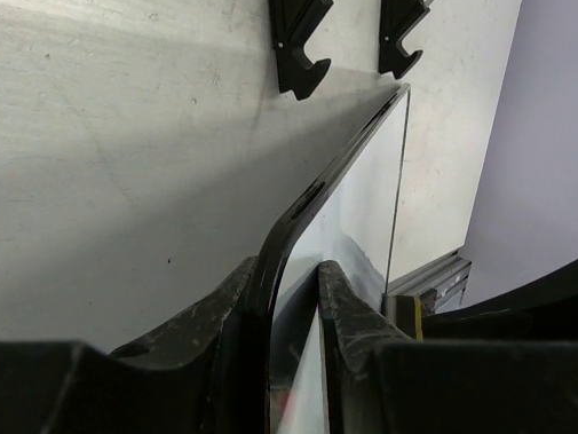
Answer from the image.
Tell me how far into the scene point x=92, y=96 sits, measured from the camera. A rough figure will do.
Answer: 21cm
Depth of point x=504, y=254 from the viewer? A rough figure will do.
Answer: 83cm
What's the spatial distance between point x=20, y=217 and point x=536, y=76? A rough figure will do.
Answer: 82cm
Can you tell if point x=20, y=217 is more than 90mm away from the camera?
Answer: yes
